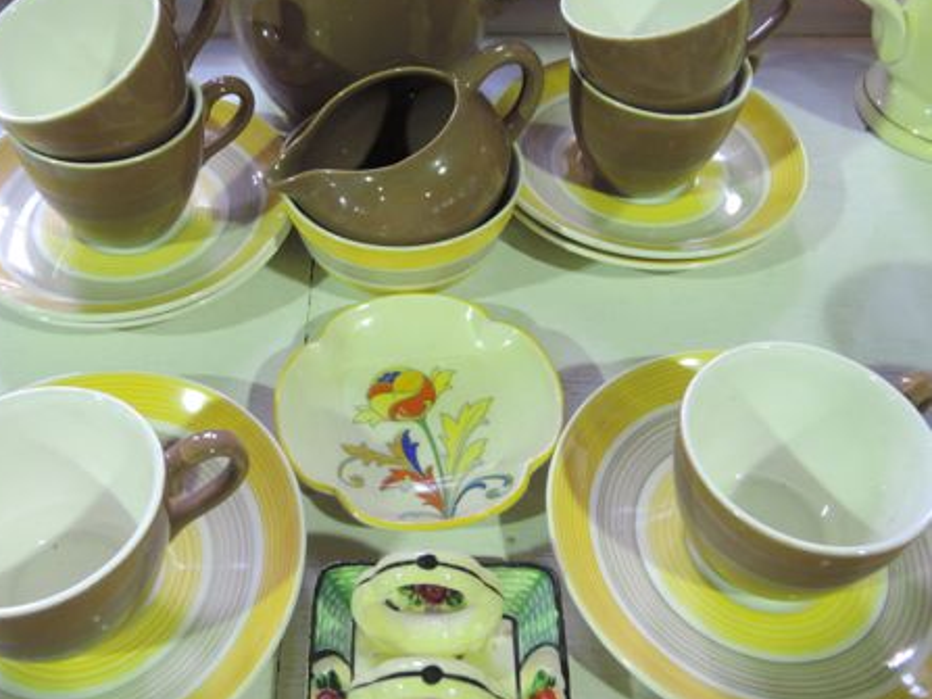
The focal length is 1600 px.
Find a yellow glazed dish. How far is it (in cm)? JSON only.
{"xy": [418, 412], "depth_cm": 65.9}
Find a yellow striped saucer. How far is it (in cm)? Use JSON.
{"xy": [117, 276], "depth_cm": 69.5}
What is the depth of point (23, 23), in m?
0.704
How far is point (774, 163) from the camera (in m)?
0.746
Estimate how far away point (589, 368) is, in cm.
67.5
